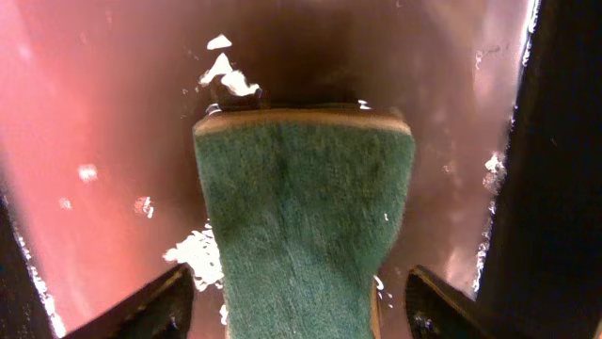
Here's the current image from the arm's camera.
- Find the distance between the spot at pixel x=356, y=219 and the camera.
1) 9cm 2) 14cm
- 1
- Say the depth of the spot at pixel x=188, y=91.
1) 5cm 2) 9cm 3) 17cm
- 2
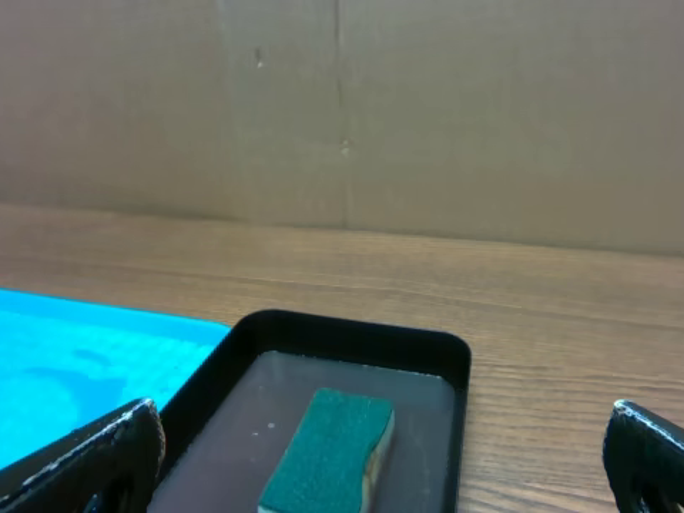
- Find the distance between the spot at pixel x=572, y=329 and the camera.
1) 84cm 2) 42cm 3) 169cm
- 2
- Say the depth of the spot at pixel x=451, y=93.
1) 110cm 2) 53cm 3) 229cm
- 2
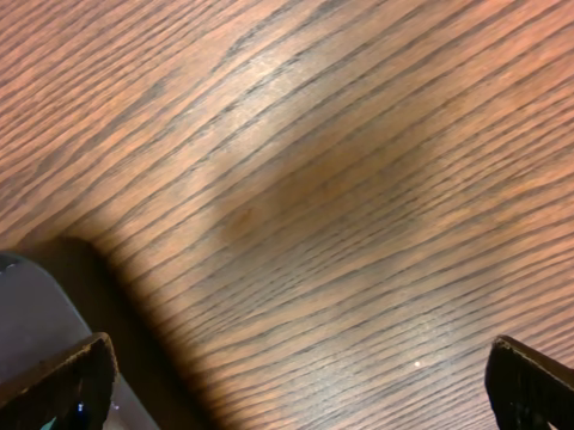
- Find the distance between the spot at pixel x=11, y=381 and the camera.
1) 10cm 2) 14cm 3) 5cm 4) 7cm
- 4
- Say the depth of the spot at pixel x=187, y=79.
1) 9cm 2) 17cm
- 2
